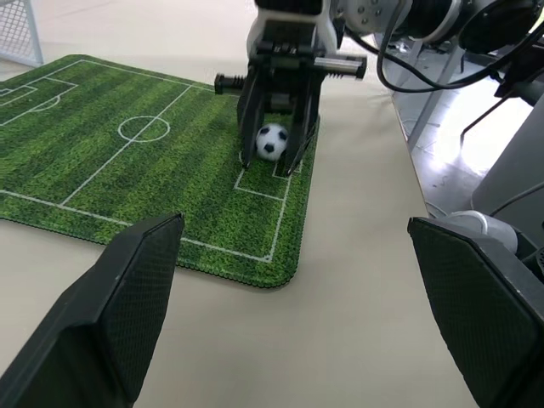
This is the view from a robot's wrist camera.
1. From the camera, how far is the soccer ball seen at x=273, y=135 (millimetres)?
Depth: 213 millimetres.
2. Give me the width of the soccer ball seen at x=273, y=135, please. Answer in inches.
About 0.8 inches, judging by the image.
